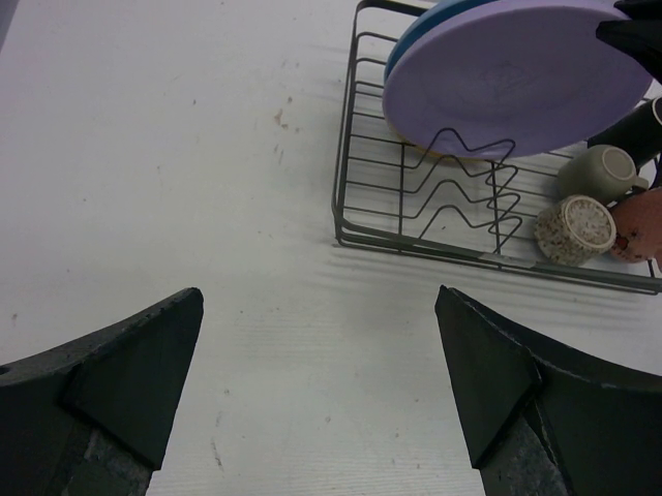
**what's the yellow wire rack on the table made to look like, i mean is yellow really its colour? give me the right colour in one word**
grey

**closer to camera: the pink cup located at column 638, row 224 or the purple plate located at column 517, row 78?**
the purple plate

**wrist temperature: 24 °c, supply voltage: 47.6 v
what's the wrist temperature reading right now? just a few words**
it's 24 °c

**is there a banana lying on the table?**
no, there's no banana

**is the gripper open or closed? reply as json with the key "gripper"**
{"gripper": "open"}

